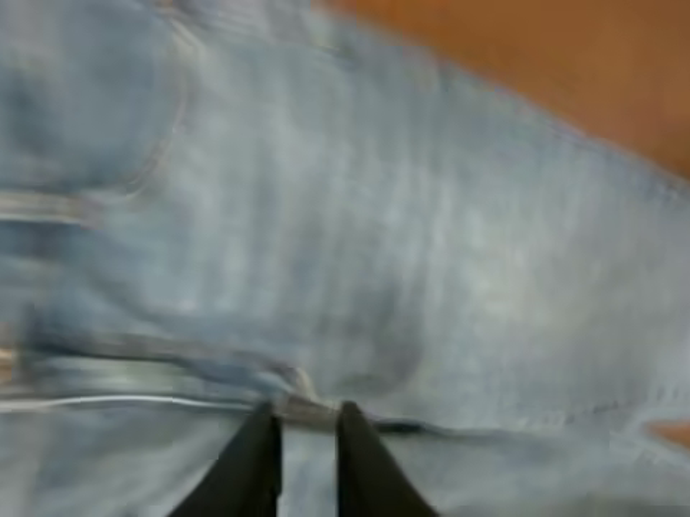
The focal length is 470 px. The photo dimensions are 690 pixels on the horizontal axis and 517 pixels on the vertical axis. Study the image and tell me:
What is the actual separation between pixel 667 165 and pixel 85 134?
40.9cm

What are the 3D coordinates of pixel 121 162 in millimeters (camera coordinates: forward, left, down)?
(226, 113, -48)

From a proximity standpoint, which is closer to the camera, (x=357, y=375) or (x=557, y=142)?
(x=357, y=375)

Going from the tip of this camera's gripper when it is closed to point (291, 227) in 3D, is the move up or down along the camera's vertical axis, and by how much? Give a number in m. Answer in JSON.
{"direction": "up", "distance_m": 0.052}

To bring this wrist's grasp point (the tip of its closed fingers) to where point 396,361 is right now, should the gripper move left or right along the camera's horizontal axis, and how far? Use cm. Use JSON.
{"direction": "right", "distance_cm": 4.0}

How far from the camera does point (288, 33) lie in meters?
0.25

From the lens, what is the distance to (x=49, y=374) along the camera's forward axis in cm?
22.6

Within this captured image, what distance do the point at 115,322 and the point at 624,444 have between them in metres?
0.41

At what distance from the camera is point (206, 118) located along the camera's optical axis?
240mm

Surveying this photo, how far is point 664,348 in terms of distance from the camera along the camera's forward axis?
1.344ft

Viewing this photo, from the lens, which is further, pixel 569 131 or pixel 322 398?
pixel 569 131

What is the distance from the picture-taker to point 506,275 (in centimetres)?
33.0

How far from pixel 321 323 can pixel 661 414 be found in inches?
13.21

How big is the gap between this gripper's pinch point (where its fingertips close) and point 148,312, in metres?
0.17

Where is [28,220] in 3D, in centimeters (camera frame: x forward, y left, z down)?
(21.3, 15.3, -1.8)

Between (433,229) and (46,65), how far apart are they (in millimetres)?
229

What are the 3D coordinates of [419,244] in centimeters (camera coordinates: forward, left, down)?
(29.9, -4.6, -0.9)

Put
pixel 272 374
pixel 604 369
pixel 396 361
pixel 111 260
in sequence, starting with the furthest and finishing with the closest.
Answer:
pixel 604 369 → pixel 396 361 → pixel 272 374 → pixel 111 260

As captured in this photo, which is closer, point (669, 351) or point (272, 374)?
point (272, 374)

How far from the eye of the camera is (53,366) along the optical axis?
0.743 ft

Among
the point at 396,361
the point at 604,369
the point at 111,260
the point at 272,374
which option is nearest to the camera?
the point at 111,260

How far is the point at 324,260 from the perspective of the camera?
27.6 cm

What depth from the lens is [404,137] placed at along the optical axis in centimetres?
28.5

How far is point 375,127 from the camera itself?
0.909 ft

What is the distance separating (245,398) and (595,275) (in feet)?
0.90

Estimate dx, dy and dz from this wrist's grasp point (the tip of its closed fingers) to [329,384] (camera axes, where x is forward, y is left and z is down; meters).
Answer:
(0.195, 0.002, 0.044)

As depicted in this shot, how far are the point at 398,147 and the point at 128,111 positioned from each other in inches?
6.00
